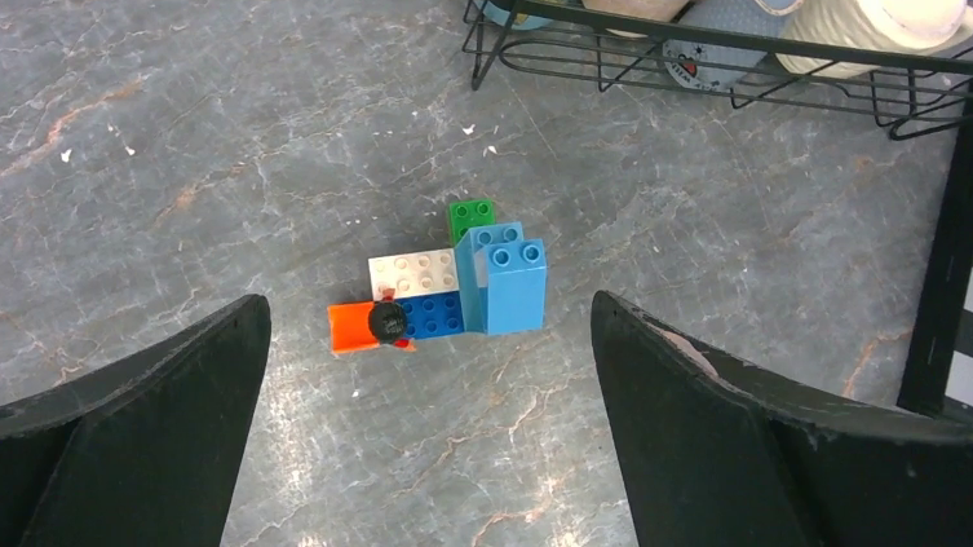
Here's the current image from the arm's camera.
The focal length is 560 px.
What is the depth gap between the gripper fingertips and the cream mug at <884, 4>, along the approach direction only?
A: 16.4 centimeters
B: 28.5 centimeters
B
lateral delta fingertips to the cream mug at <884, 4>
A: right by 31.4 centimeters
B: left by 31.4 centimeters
A
